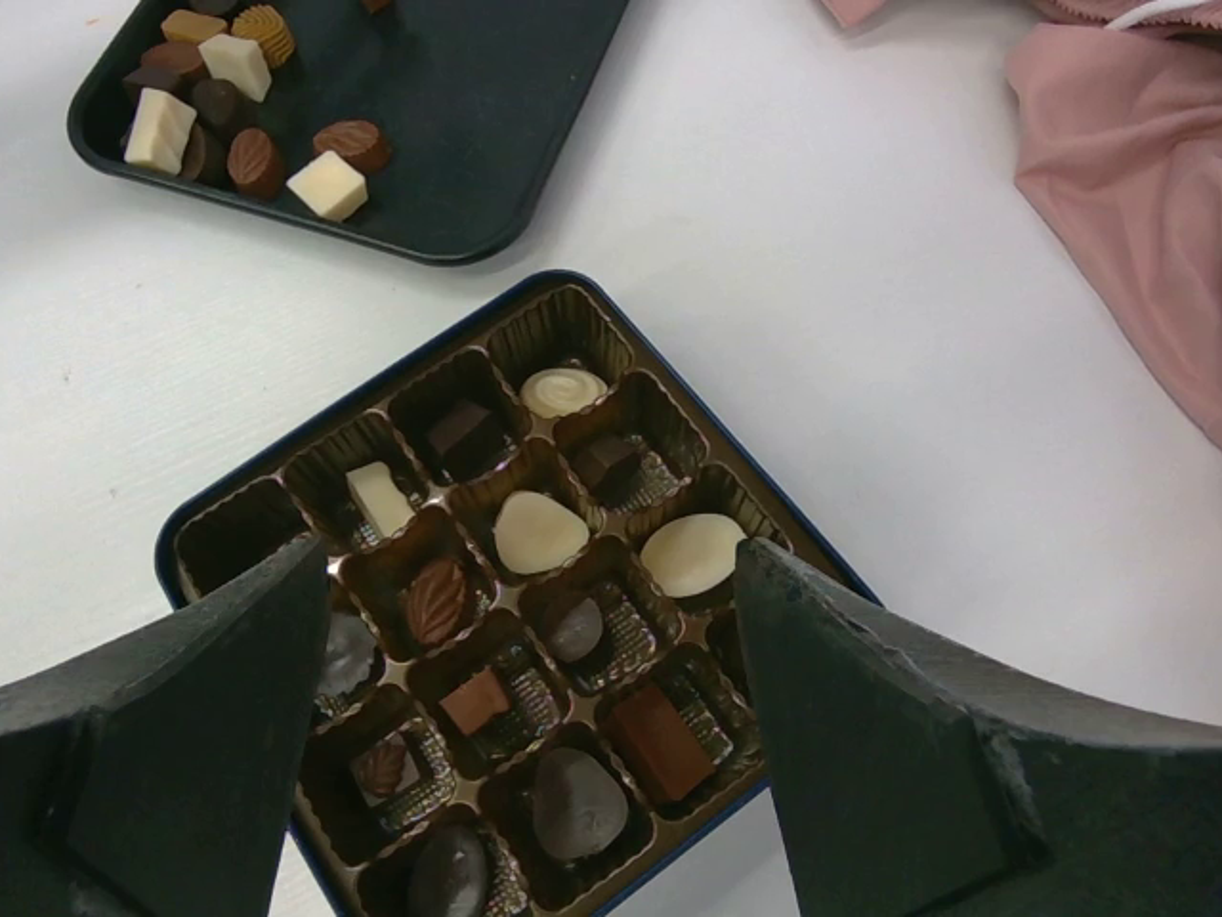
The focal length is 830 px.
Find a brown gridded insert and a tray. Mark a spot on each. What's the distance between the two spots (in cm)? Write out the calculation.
Brown gridded insert: at (669, 644), depth: about 26.7 cm
Tray: at (466, 75), depth: about 41.2 cm
Gap across the image: about 26.5 cm
Depth gap = 41.2 - 26.7 = 14.5 cm
Total distance = sqrt(gap across the image^2 + depth gap^2) = sqrt(26.5^2 + 14.5^2) = 30.2 cm
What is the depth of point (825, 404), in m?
0.34
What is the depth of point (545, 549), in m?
0.30
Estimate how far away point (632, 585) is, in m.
0.29
